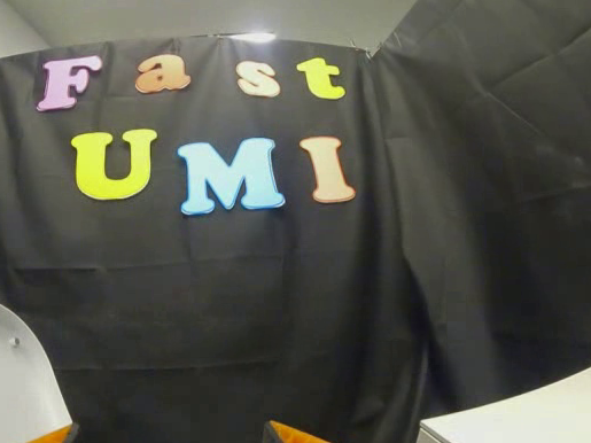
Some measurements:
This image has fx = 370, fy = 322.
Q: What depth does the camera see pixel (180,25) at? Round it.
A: About 226 centimeters.
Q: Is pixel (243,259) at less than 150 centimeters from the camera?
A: Yes.
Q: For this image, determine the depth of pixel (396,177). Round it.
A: About 129 centimeters.
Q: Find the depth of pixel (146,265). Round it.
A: About 115 centimeters.
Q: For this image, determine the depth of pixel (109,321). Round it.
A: About 107 centimeters.
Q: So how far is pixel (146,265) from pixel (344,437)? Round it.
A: About 103 centimeters.
